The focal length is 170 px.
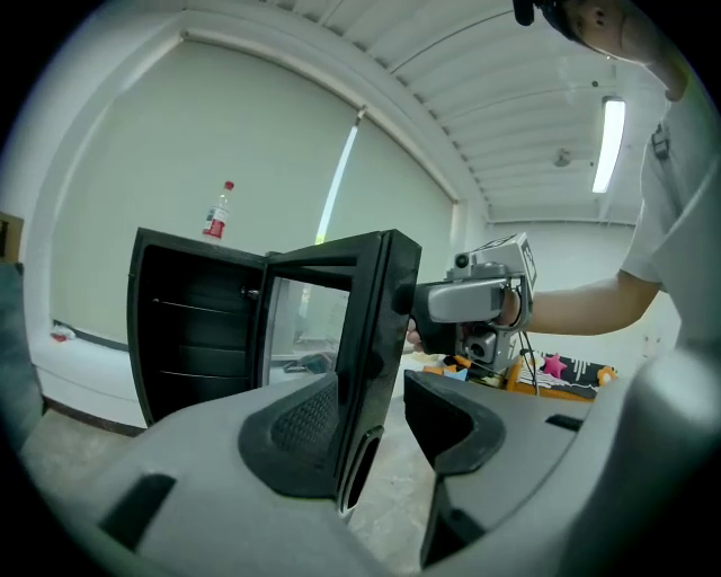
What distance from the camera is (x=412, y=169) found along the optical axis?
5.201 ft

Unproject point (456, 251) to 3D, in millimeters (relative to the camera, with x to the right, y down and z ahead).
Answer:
(1226, -496, 2129)

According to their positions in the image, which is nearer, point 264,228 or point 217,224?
point 217,224

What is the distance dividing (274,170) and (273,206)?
0.235 m

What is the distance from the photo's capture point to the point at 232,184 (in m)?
0.436

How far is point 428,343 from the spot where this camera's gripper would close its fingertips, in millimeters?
99

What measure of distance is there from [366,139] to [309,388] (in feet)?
5.712

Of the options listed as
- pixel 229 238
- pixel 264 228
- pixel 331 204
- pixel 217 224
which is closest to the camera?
pixel 217 224

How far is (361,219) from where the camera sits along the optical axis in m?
1.263

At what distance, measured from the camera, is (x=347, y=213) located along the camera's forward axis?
118.5cm

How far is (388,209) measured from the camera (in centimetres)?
141.8

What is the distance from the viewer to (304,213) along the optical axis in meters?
1.005

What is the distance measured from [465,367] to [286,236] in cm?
203.5

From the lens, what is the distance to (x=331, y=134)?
3.305 ft

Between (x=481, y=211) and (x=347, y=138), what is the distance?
8.096 feet

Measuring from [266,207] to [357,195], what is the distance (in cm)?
67.6

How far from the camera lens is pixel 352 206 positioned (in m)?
1.202

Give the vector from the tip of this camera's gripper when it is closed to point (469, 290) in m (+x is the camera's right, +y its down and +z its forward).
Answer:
(0.068, -0.052, 0.005)

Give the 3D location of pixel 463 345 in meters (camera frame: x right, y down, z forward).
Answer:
(0.119, 0.070, 0.187)

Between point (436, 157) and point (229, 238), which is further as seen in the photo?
point (436, 157)

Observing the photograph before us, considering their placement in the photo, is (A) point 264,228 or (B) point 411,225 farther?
(B) point 411,225

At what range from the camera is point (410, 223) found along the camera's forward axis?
1.622 meters

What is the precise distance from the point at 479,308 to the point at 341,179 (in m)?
1.318

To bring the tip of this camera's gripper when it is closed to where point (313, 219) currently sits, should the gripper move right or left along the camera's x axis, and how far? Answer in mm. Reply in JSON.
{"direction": "left", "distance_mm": 351}

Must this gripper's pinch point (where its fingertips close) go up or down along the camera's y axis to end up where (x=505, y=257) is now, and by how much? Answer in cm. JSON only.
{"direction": "up", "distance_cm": 8.7}

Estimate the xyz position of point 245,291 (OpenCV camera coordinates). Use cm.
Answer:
(-33.6, 0.8, 41.6)

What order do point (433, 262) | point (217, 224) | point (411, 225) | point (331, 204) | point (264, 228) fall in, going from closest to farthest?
point (217, 224), point (264, 228), point (331, 204), point (411, 225), point (433, 262)
